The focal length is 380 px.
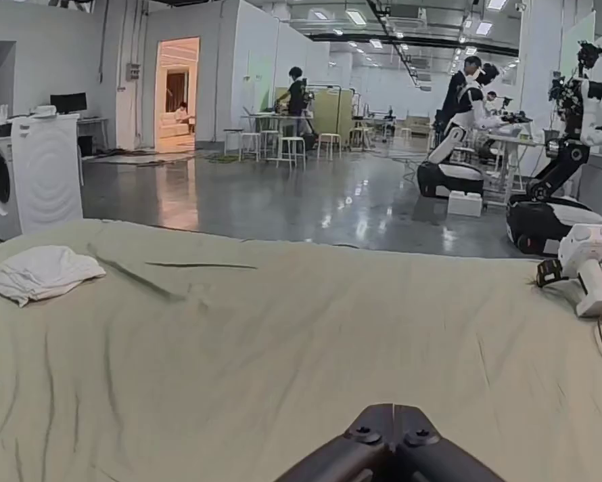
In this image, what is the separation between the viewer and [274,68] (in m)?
7.137

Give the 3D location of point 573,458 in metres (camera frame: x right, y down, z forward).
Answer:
(0.288, 0.251, 0.307)

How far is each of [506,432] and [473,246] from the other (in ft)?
7.473

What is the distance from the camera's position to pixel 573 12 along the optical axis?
4027 mm

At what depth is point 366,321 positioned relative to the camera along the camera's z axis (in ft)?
2.094

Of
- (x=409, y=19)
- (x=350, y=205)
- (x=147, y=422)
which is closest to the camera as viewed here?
(x=147, y=422)

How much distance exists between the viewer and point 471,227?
2.821 meters

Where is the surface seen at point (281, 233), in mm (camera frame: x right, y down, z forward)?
(-142, -56, 2804)

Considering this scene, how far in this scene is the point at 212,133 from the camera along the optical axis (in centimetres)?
703.6

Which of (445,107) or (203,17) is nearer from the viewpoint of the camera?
(445,107)

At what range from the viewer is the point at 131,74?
6.815m

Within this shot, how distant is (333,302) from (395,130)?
635.7 cm

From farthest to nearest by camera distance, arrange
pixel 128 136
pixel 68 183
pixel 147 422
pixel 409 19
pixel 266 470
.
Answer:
pixel 128 136
pixel 409 19
pixel 68 183
pixel 147 422
pixel 266 470

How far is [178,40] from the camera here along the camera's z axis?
22.131 ft

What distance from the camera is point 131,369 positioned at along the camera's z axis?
510 millimetres

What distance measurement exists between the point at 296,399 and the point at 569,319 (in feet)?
1.742

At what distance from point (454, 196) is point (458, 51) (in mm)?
4329

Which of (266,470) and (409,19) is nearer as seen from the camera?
(266,470)

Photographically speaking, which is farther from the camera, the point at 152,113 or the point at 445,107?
the point at 152,113

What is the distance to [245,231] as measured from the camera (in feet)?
9.336

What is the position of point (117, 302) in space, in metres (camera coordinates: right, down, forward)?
(-0.359, 0.114, 0.697)

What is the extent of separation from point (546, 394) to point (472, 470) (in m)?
0.483

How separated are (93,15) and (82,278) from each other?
7801mm
